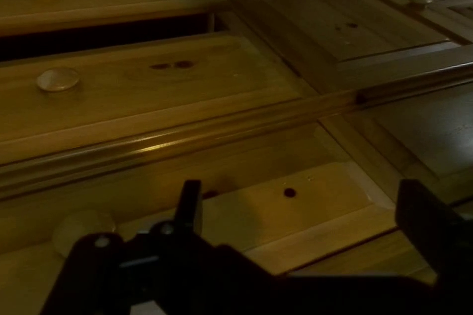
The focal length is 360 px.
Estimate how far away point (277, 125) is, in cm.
40.9
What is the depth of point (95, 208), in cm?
31.1
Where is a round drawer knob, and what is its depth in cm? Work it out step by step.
Location: (59, 79)
Opposite edges: (37, 79), (79, 79)
Apparent size = 79 - 37 = 42 px
Physical size ≈ 4.5 cm
Distance = focal length · physical size / apparent size = 360 · 4.5 / 42 = 38.6 cm
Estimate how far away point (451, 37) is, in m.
0.61
